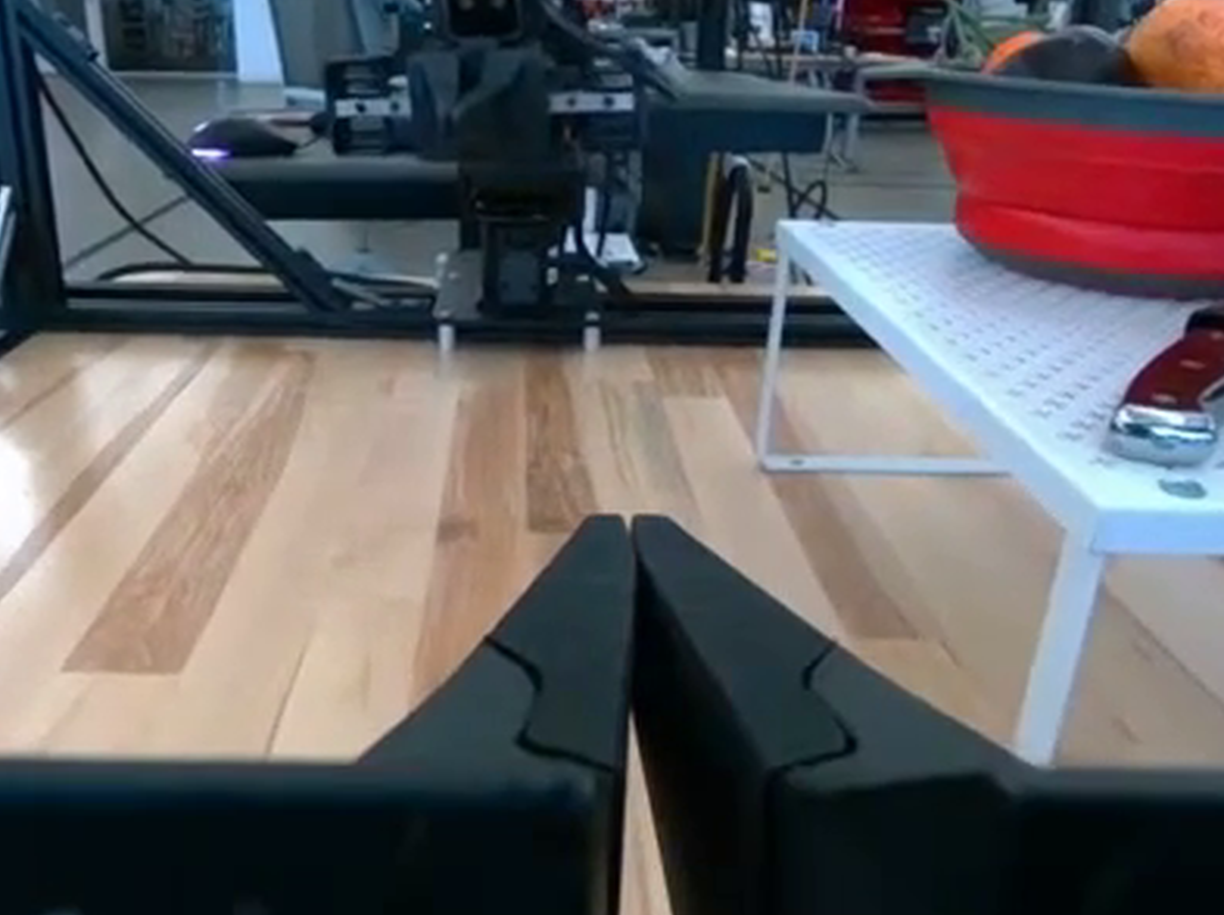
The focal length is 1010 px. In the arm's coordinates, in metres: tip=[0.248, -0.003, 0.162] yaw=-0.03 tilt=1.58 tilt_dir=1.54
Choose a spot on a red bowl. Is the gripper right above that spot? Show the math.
Red bowl: pixel (1157, 178)
Spot straight below the gripper: below the image
Gap right in the image ≈ 0.221 m
Gap up in the image ≈ 0.281 m
Image right, in the arm's axes = (cos(yaw), sin(yaw)) = (cos(-0.03), sin(-0.03)) = (1.000, -0.030)
Image up, in the arm's axes = (-sin(yaw), cos(yaw)) = (0.030, 1.000)
Move = gap right × image right + gap up × image up = 0.221 × (1.000, -0.030) + 0.281 × (0.030, 1.000) = (0.229, 0.274) m
New position = tip + move = (0.248, -0.003) + (0.229, 0.274) = (0.477, 0.271) m
Length of the move = √(0.229² + 0.274²) = 0.357 m
Lined up (within 0.02 m)? 0.357 ≥ 0.02, so no
